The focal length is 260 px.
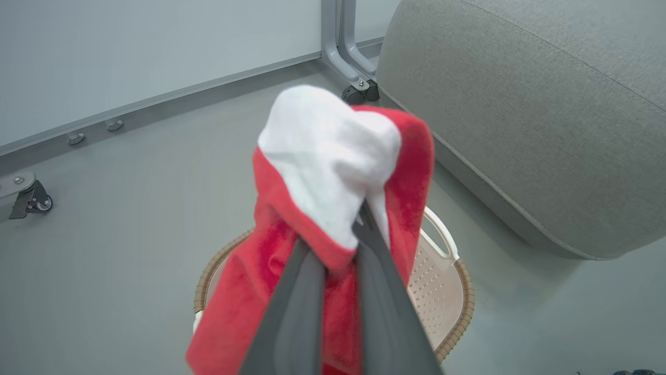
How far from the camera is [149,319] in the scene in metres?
0.39

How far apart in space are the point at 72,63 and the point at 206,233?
0.41 m

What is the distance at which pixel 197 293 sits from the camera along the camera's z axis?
272 millimetres

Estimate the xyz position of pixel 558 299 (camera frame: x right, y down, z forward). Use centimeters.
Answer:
(39.8, 21.3, 43.2)

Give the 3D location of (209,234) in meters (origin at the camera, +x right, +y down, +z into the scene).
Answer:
(-0.232, 0.103, 0.471)

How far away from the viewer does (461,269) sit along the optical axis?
308 mm

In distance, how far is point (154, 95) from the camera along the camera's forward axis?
572mm

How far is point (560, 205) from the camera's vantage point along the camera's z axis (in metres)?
0.35

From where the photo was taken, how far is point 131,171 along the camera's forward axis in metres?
0.54

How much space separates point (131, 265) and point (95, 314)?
0.09m

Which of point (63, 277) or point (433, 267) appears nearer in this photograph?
point (433, 267)

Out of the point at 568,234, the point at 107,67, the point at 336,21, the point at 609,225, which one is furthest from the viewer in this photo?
the point at 336,21

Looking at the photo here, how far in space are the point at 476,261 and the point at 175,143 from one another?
2.289 feet

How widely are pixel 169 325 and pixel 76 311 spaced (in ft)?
0.52

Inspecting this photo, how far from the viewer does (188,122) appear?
2.106 feet

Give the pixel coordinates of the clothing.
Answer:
(322, 172)

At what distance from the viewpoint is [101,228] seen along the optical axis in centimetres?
46.2

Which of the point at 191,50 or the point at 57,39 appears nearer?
the point at 57,39
